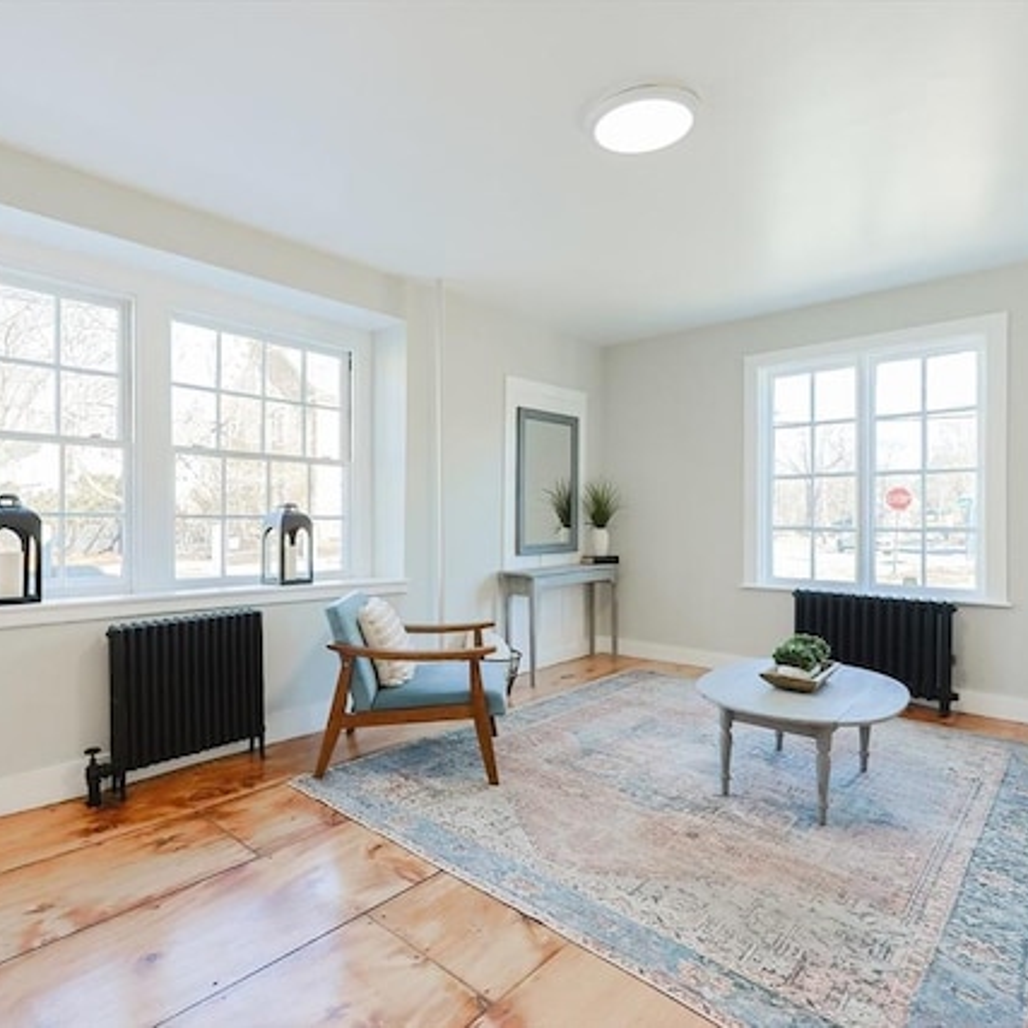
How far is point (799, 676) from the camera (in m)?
2.718
